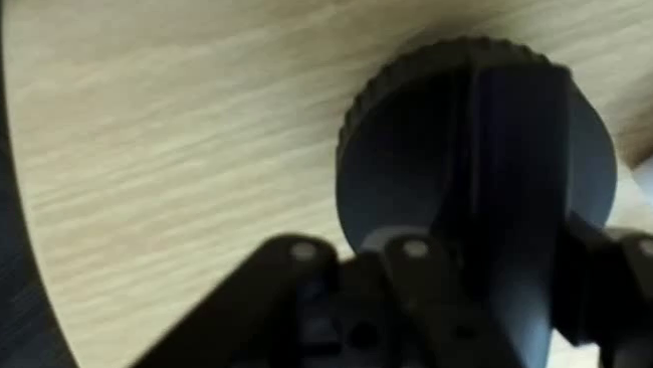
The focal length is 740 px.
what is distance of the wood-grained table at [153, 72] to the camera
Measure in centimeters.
20.1 cm.
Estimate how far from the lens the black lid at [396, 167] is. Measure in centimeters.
The depth is 18.4 cm.
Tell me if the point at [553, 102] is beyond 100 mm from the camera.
Yes
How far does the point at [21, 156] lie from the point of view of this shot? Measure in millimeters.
I'd estimate 215 mm.
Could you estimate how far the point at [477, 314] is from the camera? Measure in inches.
Depth: 4.0 in.
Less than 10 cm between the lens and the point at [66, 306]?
No
